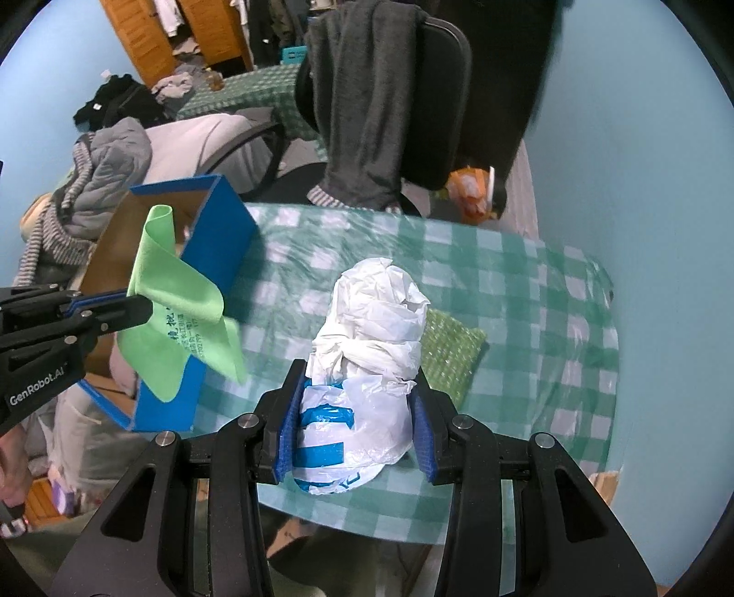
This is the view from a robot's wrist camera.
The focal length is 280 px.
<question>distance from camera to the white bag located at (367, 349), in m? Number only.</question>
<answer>0.113</answer>
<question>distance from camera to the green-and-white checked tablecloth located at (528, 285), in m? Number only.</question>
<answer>0.306</answer>
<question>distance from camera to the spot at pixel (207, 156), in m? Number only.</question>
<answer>0.929</answer>
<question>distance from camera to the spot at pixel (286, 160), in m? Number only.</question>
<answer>1.456</answer>
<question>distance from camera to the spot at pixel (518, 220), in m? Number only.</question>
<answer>0.817</answer>
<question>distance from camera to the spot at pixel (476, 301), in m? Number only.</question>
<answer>0.309</answer>
